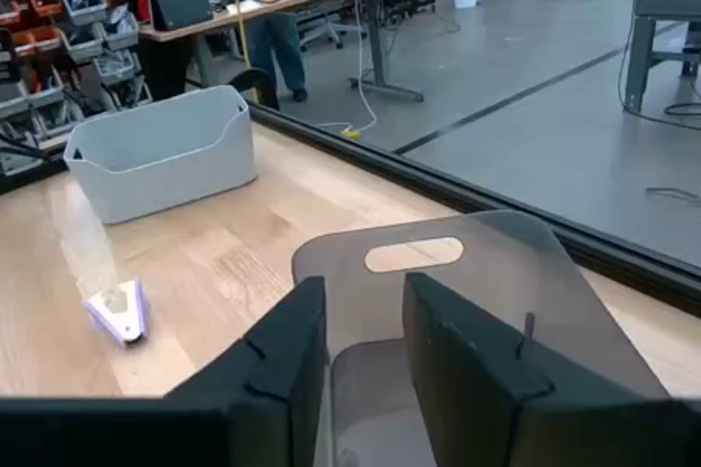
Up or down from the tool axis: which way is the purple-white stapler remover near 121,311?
Go down.

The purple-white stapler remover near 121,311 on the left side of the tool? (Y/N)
Y.

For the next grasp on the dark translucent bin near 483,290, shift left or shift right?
right

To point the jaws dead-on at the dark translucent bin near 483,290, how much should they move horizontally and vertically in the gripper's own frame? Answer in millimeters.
It's 78 millimeters to the right and 77 millimeters down in the gripper's frame.

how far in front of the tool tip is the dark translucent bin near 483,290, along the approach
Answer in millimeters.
I'd say 135 millimeters.

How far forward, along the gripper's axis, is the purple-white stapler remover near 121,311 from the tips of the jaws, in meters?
0.231 meters.

